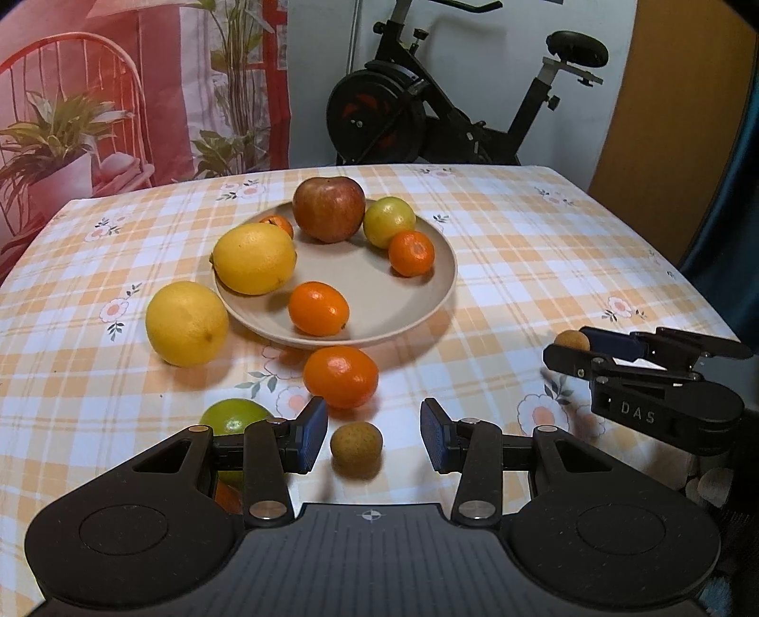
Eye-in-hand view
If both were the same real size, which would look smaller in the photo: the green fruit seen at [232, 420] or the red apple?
the red apple
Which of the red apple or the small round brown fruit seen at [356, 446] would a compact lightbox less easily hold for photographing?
the red apple
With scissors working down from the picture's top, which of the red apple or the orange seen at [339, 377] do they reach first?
the red apple
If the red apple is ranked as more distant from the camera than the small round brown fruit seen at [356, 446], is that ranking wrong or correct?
correct
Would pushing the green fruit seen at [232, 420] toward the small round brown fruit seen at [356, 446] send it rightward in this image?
yes
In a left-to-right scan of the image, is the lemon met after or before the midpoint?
before
